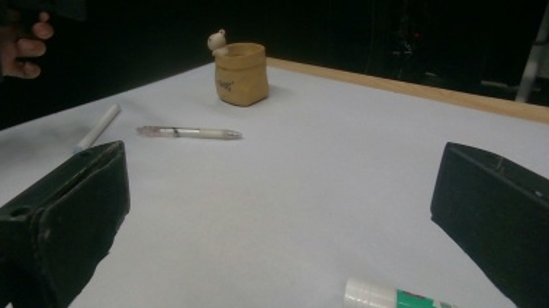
(1) Does the tan pen holder stretch wider than 4 cm? Write 1 for yes and 0 for no.
Solution: 1
(2) I need the actual distance from the tan pen holder @ (240,75) to the white pen @ (149,131), not the on-screen one. Reply in plain English.
Solution: Roughly 14.7 cm in a straight line.
(3) I'd like the distance from the camera to the glue stick. Reply in plain English.
Solution: Somewhere near 16.4 cm.
(4) Along the viewing direction, how far away is the white pen @ (149,131)? Reply in plain English.
Solution: Around 41.7 cm.
